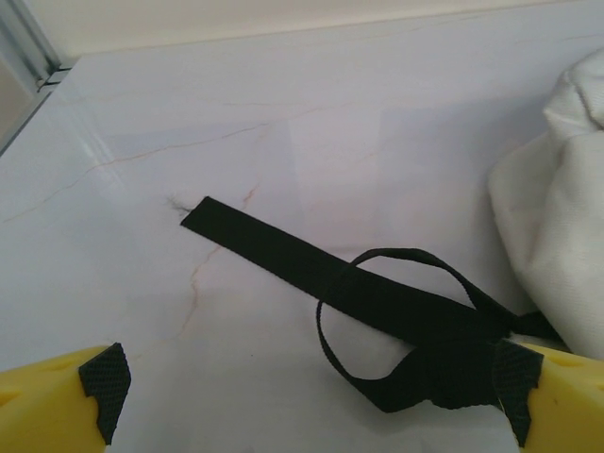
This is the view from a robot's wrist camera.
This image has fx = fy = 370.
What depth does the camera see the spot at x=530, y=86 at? roughly 0.268m
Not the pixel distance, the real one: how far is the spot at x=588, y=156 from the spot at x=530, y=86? roughly 0.164m
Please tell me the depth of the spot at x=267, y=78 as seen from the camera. roughly 0.319m
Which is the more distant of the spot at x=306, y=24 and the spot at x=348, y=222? the spot at x=306, y=24
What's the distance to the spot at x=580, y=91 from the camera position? roughly 0.150m
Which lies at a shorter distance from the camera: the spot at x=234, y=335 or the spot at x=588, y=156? the spot at x=588, y=156
